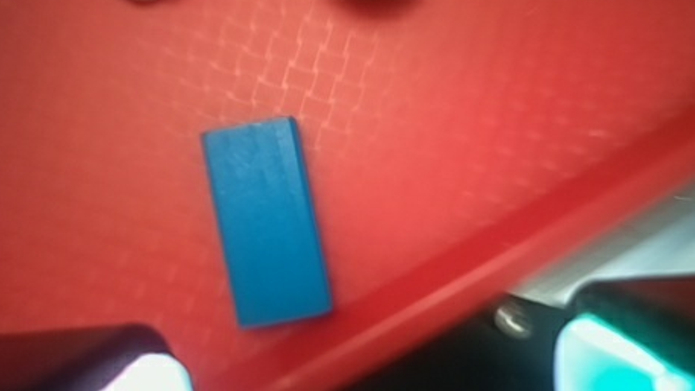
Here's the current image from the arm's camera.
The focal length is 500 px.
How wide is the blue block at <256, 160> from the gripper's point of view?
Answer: About 3 centimetres.
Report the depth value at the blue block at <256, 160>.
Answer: About 16 centimetres.
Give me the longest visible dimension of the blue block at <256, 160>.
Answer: About 6 centimetres.
